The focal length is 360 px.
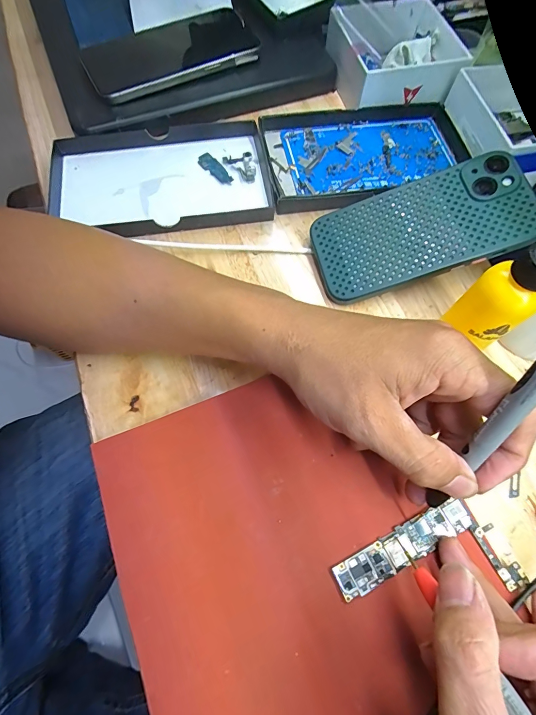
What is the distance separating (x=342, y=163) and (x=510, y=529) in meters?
0.30

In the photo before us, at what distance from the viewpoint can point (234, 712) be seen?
0.570ft

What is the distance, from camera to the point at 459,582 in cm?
15.2

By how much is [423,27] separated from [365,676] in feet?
1.77

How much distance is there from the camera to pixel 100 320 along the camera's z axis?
204 millimetres

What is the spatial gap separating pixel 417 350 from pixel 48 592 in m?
0.40

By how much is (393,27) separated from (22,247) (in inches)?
16.02

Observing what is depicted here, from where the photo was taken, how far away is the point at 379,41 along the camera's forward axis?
0.37m

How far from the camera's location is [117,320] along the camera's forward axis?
0.20 meters

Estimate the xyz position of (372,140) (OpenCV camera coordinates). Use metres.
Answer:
(0.095, -0.196, 0.328)

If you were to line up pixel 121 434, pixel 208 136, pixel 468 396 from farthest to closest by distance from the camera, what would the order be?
pixel 208 136 → pixel 121 434 → pixel 468 396

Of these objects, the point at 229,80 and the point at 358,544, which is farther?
the point at 229,80

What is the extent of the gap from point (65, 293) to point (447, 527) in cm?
25.2

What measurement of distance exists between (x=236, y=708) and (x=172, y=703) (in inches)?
1.22

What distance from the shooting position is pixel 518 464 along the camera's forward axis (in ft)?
0.52

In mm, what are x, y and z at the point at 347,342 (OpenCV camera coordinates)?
(38, -7, 172)

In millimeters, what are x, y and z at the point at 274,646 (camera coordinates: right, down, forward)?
(3, 147, 184)

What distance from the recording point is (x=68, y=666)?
1.238ft

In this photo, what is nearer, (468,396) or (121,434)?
(468,396)

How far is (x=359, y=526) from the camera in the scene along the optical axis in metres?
0.20

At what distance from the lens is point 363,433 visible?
0.524 ft

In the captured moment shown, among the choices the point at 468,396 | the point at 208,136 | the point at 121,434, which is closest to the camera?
the point at 468,396
